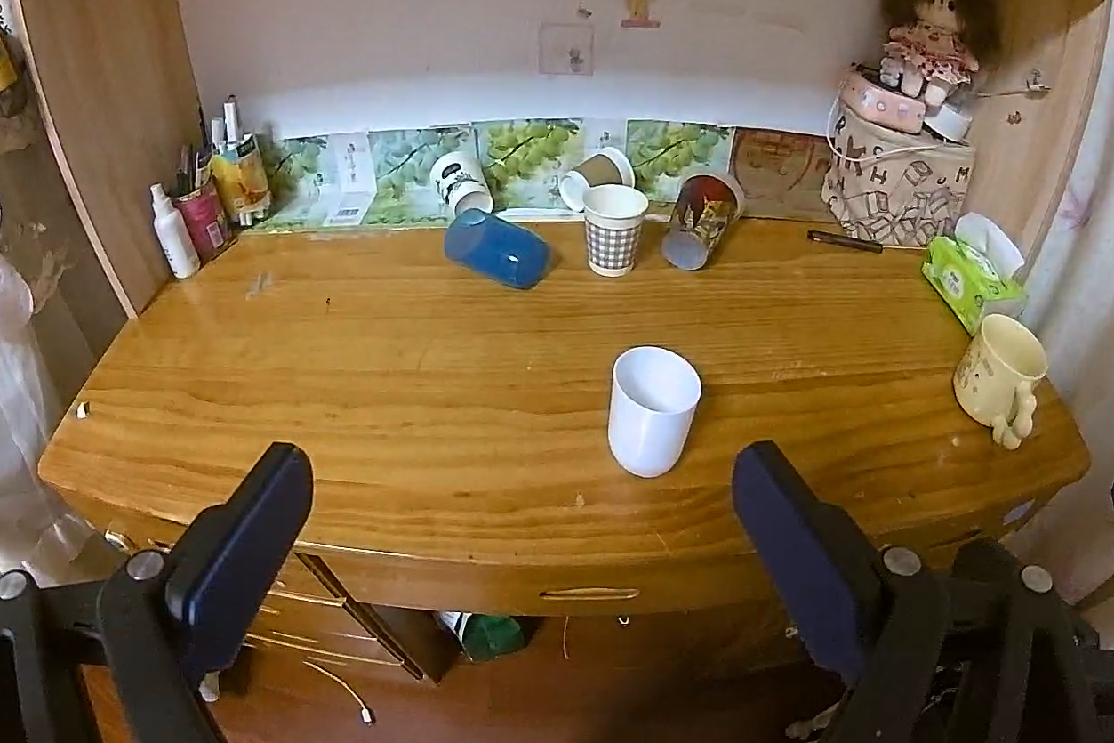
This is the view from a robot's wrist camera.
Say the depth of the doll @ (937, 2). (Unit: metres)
Around 0.453 m
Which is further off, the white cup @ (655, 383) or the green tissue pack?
The green tissue pack
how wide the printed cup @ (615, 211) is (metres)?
Around 0.057 m
